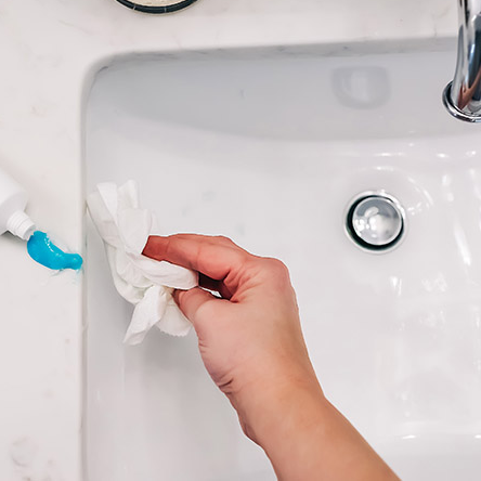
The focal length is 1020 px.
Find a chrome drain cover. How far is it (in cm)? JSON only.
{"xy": [375, 221], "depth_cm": 90.4}
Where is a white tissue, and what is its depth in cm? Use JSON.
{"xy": [138, 267], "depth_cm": 72.4}
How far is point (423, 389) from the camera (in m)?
0.846
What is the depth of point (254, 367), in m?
0.690
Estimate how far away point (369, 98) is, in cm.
86.7
